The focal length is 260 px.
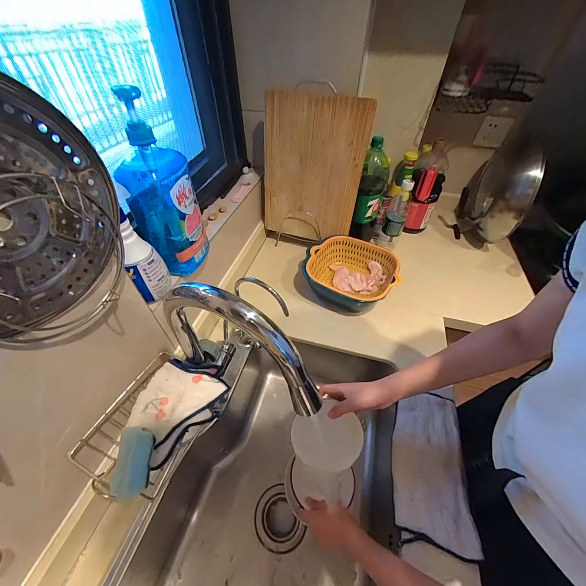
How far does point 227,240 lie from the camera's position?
96.5 centimetres

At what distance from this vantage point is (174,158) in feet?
1.40

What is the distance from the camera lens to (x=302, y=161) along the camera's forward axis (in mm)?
713

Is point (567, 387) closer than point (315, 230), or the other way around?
point (567, 387)

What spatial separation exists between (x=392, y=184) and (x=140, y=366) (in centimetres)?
86.7

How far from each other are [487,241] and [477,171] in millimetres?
288

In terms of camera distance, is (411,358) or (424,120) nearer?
(411,358)

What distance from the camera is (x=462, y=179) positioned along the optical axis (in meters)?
0.99

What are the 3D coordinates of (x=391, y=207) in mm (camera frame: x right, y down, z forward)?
(316, -274, 833)

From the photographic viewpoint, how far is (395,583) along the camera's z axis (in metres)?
0.32

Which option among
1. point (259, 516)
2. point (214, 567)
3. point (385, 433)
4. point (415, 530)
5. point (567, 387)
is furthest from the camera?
point (385, 433)

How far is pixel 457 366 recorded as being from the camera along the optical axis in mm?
422

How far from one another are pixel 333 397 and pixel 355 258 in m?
0.46

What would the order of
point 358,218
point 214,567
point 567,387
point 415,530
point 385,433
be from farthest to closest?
1. point 358,218
2. point 385,433
3. point 214,567
4. point 415,530
5. point 567,387

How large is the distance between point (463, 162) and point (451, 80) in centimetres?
33.7

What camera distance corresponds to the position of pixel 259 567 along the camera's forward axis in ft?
1.75

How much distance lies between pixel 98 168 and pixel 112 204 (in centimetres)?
4.2

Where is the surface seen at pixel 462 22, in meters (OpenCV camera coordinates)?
(0.403, -0.643, 0.617)

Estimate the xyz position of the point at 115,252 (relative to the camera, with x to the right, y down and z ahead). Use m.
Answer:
(-0.244, -0.056, 0.357)

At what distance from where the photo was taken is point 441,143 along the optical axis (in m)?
0.78

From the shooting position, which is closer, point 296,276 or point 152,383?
point 152,383

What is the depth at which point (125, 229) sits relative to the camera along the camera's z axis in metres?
0.39

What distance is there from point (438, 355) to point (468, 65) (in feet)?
2.49
